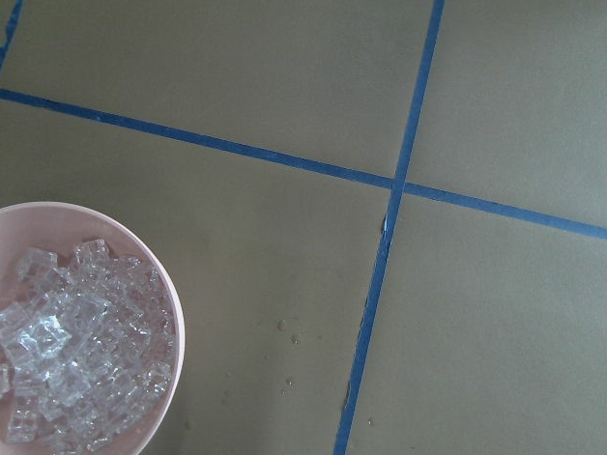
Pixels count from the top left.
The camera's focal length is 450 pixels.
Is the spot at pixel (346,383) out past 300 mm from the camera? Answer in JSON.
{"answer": true}
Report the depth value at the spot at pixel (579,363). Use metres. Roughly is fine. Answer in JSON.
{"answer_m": 0.39}
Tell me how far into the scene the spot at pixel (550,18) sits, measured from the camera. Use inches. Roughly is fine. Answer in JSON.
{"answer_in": 17}
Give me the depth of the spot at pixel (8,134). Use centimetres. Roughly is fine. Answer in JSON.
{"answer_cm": 42}
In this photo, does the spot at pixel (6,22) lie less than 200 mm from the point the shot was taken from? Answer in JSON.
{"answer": false}
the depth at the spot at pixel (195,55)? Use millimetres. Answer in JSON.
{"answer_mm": 432}
